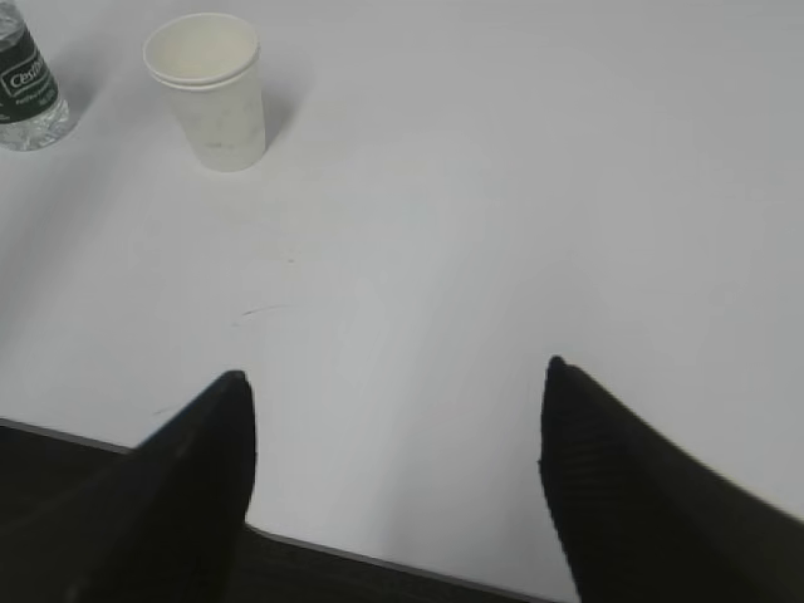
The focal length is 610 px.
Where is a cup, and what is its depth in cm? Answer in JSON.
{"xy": [211, 92], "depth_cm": 39.0}
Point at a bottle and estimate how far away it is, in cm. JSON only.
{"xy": [25, 94], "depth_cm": 44.5}
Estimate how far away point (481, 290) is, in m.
0.406
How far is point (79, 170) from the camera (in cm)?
46.6
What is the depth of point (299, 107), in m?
0.512
